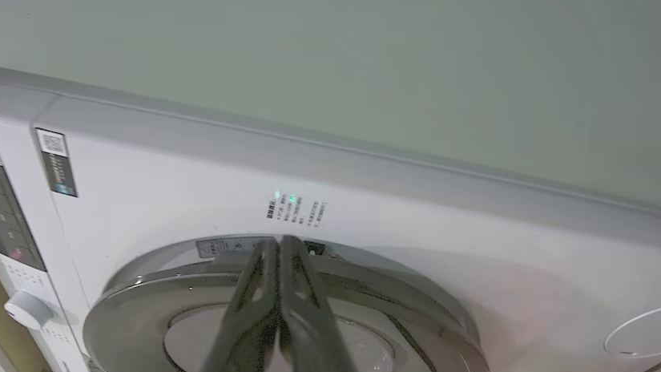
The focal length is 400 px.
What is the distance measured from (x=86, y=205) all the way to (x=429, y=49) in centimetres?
30.7

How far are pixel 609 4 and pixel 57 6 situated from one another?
330 mm

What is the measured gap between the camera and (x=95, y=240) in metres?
0.352

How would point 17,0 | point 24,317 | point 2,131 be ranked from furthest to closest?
point 24,317, point 2,131, point 17,0

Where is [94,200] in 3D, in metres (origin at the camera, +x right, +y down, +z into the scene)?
(-0.208, 0.013, 0.318)

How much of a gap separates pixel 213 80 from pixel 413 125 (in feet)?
0.476

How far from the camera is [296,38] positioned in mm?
244

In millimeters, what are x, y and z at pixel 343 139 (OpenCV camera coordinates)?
(9, -34, 306)

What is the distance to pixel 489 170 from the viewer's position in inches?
12.84

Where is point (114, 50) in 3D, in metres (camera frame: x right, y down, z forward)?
(-0.142, -0.089, 0.240)

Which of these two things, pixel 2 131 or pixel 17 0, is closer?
pixel 17 0

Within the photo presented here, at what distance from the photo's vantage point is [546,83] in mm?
275

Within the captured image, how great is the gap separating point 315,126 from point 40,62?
0.649 feet

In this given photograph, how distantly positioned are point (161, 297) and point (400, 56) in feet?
0.946

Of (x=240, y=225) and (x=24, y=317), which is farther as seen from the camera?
(x=24, y=317)

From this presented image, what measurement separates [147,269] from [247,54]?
0.224m

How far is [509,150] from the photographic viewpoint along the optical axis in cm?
31.1

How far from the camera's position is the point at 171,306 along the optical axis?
14.07 inches

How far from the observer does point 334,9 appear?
0.234 m

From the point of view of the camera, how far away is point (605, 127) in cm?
29.8

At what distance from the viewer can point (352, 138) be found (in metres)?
0.300

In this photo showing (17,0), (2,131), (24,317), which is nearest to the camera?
(17,0)

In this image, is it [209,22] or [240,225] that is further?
[240,225]
